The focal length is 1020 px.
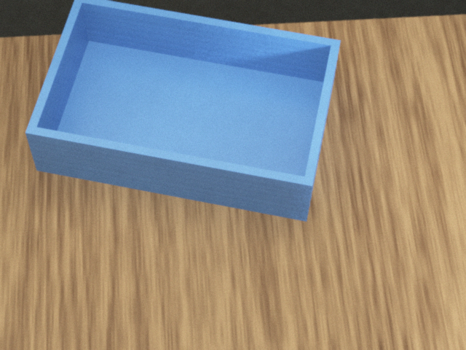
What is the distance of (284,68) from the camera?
0.47 m

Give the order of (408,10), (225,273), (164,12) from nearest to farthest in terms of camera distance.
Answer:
(225,273), (164,12), (408,10)

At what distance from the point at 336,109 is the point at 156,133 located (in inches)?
3.29

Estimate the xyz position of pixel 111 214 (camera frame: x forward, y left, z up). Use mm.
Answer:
(438, 52, -17)

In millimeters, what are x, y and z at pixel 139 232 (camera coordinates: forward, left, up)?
(434, 40, -24)

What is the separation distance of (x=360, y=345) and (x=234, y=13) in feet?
0.91

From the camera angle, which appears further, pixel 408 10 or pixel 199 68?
pixel 408 10

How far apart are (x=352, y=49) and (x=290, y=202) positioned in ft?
0.32

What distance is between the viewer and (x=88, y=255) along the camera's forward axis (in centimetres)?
42.8

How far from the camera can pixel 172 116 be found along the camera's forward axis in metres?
0.46

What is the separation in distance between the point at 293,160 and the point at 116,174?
0.08 metres

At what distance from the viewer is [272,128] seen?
1.500ft

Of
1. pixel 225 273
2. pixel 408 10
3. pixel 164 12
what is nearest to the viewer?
pixel 225 273

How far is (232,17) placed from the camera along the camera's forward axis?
0.63m

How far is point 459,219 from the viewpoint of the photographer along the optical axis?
438 mm

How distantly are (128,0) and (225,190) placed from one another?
21.9 centimetres

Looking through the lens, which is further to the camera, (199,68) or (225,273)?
(199,68)

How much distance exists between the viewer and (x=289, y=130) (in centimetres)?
45.7

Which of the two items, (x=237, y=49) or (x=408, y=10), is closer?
(x=237, y=49)

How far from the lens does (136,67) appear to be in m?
0.47

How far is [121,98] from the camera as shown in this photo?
0.47m

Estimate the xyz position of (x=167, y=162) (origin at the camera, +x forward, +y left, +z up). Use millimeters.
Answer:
(418, 27, 5)

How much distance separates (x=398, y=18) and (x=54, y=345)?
22.7 cm
